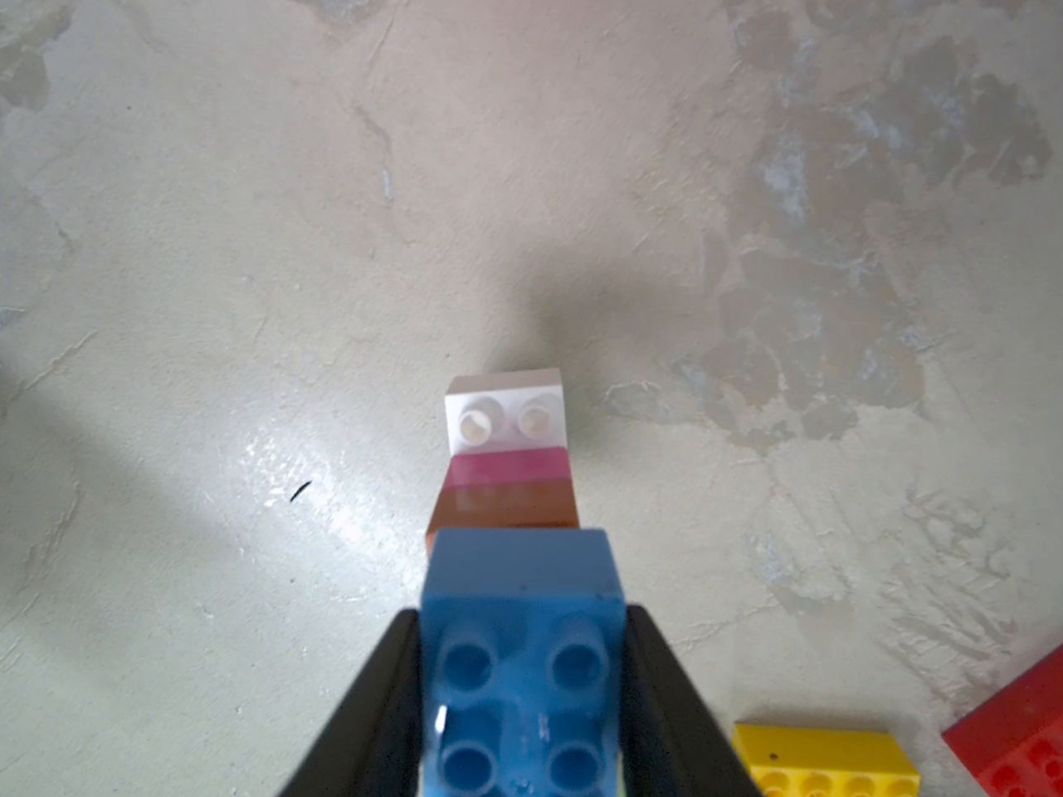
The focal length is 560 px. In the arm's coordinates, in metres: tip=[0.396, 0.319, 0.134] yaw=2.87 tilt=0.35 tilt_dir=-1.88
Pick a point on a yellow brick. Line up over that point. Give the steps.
Yellow brick: at (837, 780)
Spot straight below the gripper: (524, 648)
Offset right in the picture ~ 0.121 m
Offset up in the picture ~ -0.120 m
Picture right, in the arm's axes = (cos(yaw), sin(yaw)) = (cos(2.87), sin(2.87)) = (-0.963, 0.268)
Picture up, in the arm's axes = (-sin(yaw), cos(yaw)) = (-0.268, -0.963)
Move = offset right * picture right + offset up * picture up = 0.121 * (-0.963, 0.268) + (-0.120) * (-0.268, -0.963) = (-0.084, 0.148) m
Target = tip + move = (0.396, 0.319) + (-0.084, 0.148) = (0.312, 0.467) m
Distance to move = sqrt((-0.084)**2 + 0.148**2) = 0.170 m
Lined up before the move (within 0.02 m)? 0.170 >= 0.02, so no
